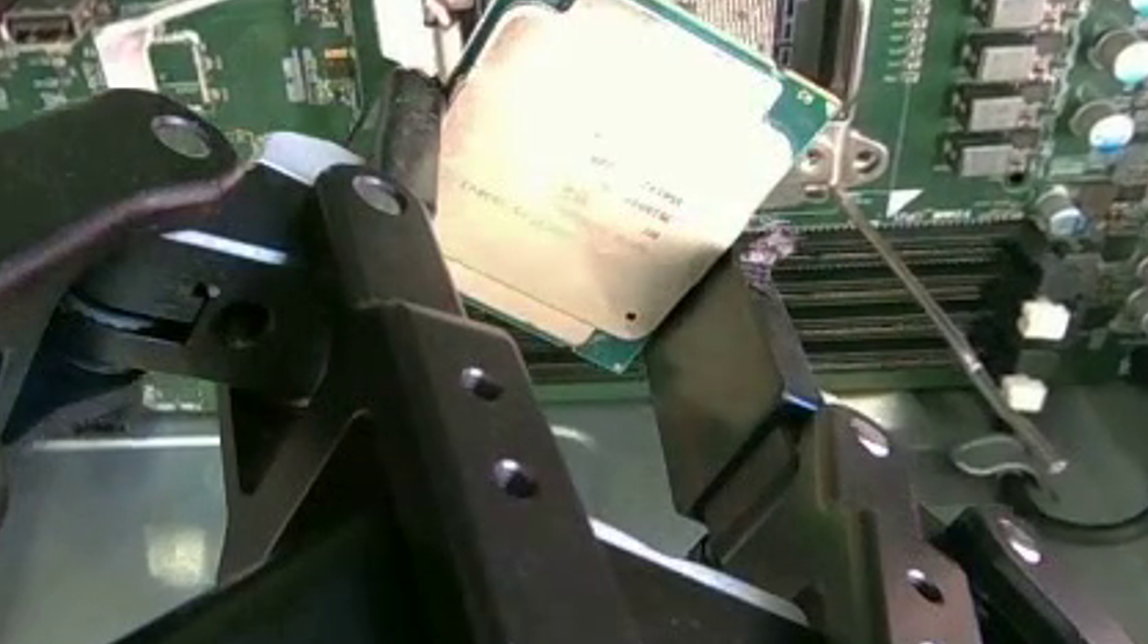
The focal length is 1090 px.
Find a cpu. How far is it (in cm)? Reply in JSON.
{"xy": [609, 163], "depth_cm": 14.1}
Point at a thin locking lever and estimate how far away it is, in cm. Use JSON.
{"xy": [951, 334], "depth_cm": 22.1}
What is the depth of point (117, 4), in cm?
20.7
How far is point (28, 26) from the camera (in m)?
0.20
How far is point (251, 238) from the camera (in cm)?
10.5
